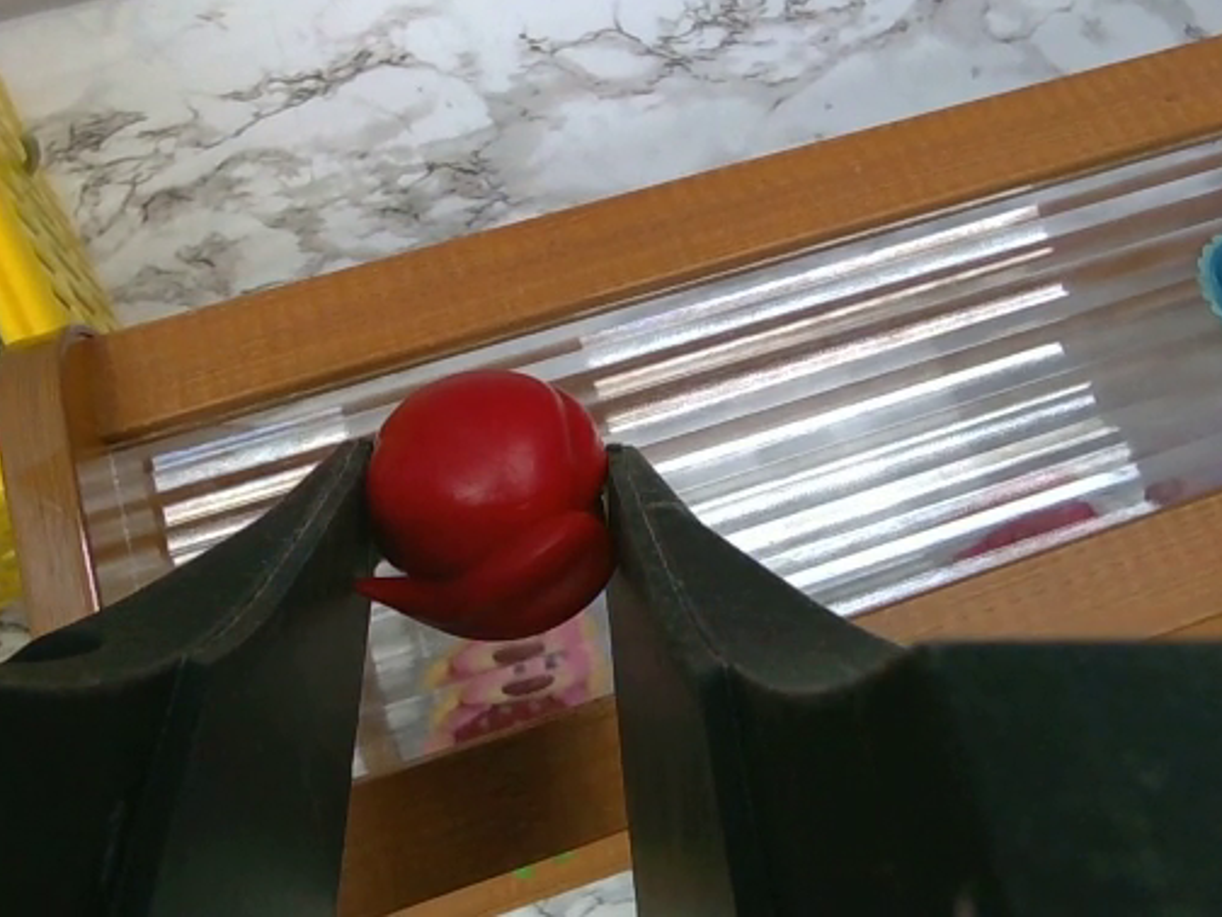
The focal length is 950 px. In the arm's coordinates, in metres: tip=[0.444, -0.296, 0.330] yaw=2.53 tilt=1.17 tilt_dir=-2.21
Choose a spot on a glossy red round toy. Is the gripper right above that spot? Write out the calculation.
Glossy red round toy: at (478, 493)
Where the gripper would land: (491, 466)
Offset right in the image ≈ -0.002 m
Offset up in the image ≈ -0.009 m
Image right, in the arm's axes = (cos(yaw), sin(yaw)) = (cos(2.53), sin(2.53)) = (-0.819, 0.574)
Image up, in the arm's axes = (-sin(yaw), cos(yaw)) = (-0.574, -0.819)
Move = offset right × image right + offset up × image up = -0.002 × (-0.819, 0.574) + (-0.009) × (-0.574, -0.819) = (0.007, 0.006) m
New position = tip + move = (0.444, -0.296) + (0.007, 0.006) = (0.451, -0.290) m
Distance to move = √(0.007² + 0.006²) = 0.009 m
Lined up (within 0.02 m)? 0.009 < 0.02, so yes
